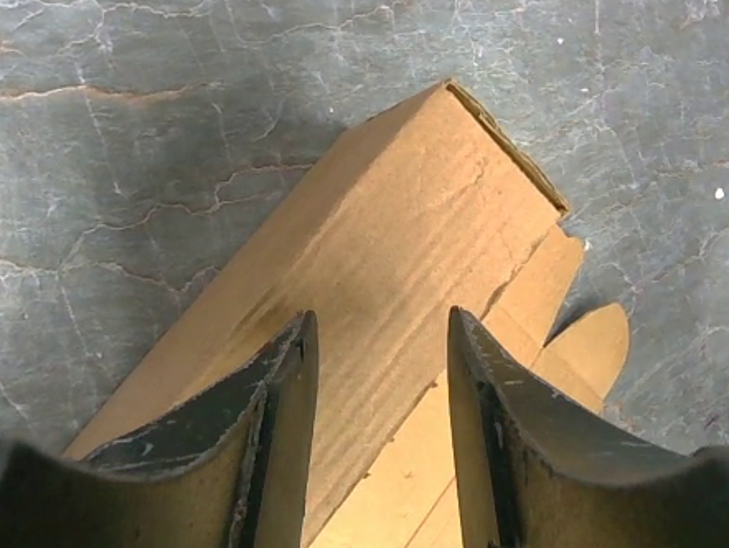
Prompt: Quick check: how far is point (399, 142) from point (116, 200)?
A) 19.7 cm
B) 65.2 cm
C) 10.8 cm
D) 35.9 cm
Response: C

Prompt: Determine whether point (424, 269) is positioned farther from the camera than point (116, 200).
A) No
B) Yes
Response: A

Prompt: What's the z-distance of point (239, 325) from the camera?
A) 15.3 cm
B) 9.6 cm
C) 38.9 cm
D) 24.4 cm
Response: A

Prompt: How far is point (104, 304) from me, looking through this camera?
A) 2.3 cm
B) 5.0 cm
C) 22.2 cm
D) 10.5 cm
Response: C

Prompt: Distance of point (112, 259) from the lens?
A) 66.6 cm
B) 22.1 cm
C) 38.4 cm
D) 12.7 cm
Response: B

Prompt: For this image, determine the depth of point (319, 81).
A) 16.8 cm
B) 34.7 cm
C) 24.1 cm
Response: C

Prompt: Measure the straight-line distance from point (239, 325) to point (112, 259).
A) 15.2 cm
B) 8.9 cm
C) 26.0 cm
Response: B

